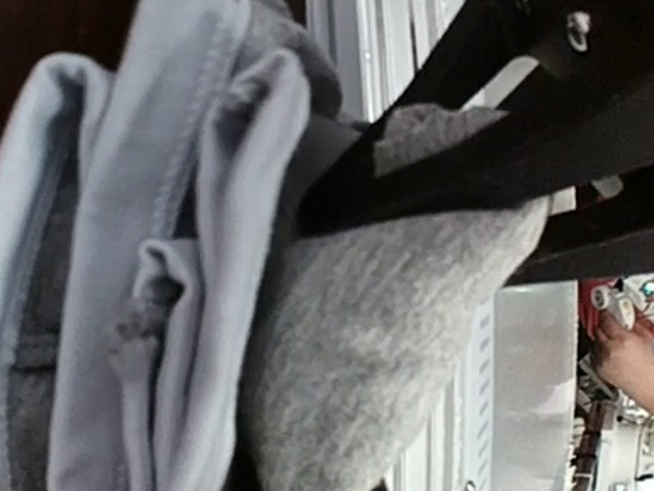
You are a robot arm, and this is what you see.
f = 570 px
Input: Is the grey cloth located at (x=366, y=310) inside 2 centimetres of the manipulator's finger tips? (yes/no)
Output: No
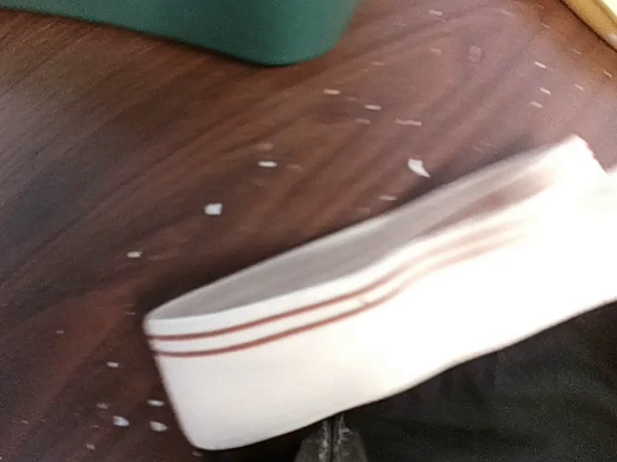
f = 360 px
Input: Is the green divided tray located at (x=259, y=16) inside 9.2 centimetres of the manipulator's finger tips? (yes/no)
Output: No
